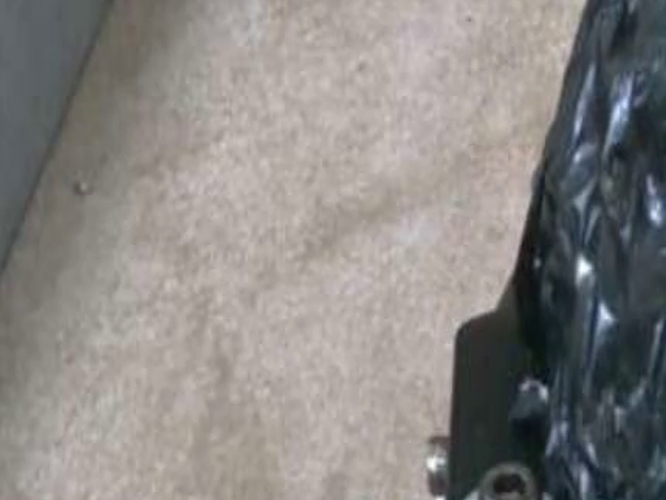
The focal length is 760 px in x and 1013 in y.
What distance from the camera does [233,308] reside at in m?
0.504

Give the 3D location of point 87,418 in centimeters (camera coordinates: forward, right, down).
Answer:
(48.9, -14.7, 7.9)

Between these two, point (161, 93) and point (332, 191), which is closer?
point (332, 191)

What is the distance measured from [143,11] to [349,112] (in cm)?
22.3

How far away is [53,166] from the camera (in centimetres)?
61.5

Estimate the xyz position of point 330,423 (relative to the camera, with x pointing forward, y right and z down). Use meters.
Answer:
(0.441, 0.000, 0.076)

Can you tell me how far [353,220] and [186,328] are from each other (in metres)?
0.119

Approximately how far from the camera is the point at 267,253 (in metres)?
0.519

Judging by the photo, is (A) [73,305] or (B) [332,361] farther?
(A) [73,305]

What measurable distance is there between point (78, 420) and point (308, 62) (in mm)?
259

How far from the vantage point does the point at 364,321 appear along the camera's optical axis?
47.0 centimetres

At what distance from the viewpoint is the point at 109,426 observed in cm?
48.3

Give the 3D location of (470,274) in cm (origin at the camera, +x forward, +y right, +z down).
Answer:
(46.6, 8.6, 1.2)

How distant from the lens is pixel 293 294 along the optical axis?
1.629 feet

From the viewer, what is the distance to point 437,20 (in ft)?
1.953

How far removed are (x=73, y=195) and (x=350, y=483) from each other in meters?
0.290

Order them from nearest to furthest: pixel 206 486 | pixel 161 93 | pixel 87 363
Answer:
pixel 206 486
pixel 87 363
pixel 161 93

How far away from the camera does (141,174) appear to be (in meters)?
0.587

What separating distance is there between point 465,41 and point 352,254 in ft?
0.550

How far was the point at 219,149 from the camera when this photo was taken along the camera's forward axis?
0.581 metres

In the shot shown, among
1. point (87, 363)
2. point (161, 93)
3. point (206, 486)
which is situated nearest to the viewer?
point (206, 486)

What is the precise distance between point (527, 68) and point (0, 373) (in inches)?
15.26
